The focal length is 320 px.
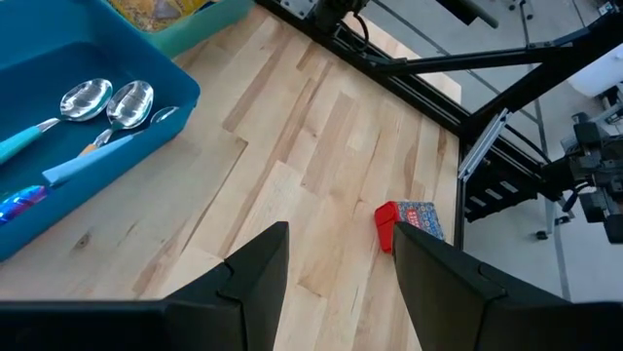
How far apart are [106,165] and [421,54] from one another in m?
2.72

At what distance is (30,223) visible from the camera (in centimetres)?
25.8

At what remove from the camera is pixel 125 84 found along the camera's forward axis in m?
0.38

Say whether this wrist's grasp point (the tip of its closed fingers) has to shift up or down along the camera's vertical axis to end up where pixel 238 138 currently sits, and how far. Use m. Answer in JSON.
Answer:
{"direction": "up", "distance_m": 0.072}

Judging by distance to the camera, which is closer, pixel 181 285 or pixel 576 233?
pixel 181 285

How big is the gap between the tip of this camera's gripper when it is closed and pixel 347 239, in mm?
326

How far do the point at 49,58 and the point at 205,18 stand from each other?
7.47 inches

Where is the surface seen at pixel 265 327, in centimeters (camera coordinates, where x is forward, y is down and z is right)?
(7.4, 3.5, -1.2)

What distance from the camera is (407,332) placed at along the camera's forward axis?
40.3 centimetres

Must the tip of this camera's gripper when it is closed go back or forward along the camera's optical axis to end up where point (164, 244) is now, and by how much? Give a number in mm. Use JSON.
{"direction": "forward", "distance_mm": 217}

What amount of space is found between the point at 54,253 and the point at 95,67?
0.22 meters

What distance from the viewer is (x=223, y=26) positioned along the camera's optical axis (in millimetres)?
497

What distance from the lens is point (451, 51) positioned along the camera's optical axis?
109.90 inches

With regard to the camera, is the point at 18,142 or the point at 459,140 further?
the point at 459,140

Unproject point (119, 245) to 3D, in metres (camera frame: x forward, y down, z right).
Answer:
(0.308, 0.066, -0.192)

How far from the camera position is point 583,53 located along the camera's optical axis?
471 mm

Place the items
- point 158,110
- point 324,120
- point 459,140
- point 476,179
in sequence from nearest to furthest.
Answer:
point 158,110 → point 324,120 → point 459,140 → point 476,179

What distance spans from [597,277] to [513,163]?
231.6 cm

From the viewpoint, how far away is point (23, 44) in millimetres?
336

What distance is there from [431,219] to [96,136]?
43.1cm

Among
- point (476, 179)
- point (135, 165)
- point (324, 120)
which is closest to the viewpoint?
point (135, 165)

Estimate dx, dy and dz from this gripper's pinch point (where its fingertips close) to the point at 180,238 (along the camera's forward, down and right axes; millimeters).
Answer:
(227, 45, -153)

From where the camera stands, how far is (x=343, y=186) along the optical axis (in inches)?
18.29

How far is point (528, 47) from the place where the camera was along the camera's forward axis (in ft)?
1.62

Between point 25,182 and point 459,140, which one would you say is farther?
point 459,140

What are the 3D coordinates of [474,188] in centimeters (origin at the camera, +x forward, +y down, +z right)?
(74.1, 2.4, 37.9)

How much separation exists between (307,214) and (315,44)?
0.34 metres
